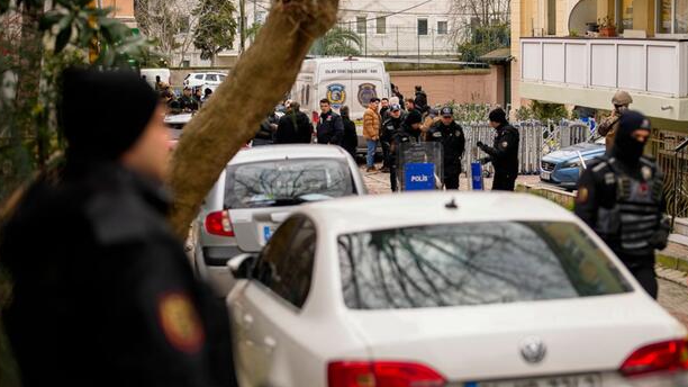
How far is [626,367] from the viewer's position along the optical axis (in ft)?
17.8

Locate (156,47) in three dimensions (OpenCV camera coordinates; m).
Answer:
(-1.44, -1.12, 9.56)

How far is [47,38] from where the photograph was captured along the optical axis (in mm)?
8701

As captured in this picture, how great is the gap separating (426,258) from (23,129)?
127 inches

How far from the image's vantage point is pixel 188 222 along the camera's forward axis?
30.5 ft

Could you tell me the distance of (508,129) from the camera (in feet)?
52.9

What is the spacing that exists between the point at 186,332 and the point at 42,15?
5555 millimetres

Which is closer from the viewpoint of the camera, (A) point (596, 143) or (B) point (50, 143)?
(B) point (50, 143)

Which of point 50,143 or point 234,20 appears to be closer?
point 50,143

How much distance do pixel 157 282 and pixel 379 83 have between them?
30609mm

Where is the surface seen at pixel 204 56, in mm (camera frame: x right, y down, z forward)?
(-8559, -8365, 75802)

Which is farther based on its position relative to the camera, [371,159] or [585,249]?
[371,159]

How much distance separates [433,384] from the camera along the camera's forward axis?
526 centimetres

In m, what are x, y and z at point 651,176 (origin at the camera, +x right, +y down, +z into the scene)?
(2.04, -0.12, 8.13)

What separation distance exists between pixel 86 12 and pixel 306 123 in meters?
14.0

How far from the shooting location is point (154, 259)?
2.91 meters

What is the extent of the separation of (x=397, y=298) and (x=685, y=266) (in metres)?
9.24

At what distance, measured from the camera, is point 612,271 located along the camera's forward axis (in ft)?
20.2

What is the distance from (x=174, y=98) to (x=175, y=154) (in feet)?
87.1

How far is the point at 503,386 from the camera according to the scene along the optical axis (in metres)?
5.31

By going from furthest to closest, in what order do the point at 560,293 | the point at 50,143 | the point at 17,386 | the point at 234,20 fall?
1. the point at 234,20
2. the point at 50,143
3. the point at 17,386
4. the point at 560,293

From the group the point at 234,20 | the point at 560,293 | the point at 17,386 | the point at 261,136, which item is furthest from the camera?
the point at 234,20

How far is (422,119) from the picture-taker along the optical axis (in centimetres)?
2549
